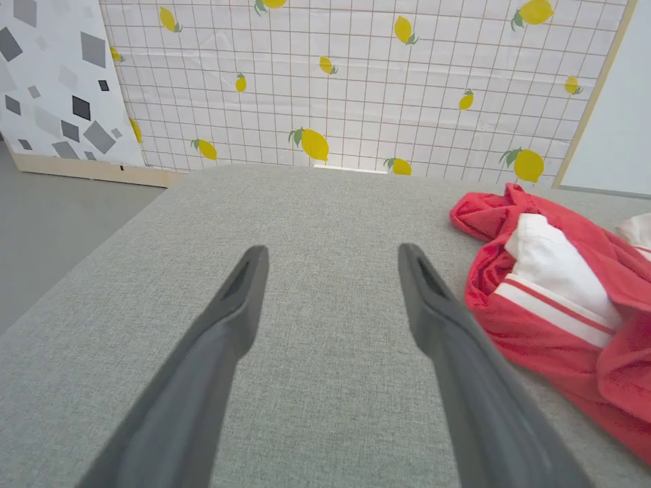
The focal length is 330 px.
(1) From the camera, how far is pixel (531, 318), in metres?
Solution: Estimated at 0.201 metres.
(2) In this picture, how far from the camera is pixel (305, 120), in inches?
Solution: 35.1 inches or so.
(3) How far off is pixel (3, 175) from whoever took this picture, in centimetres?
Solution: About 117.8 centimetres.
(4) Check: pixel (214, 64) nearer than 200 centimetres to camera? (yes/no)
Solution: Yes.
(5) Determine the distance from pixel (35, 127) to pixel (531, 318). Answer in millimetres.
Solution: Estimated: 1438 millimetres.
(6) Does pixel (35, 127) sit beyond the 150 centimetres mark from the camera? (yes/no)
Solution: No.
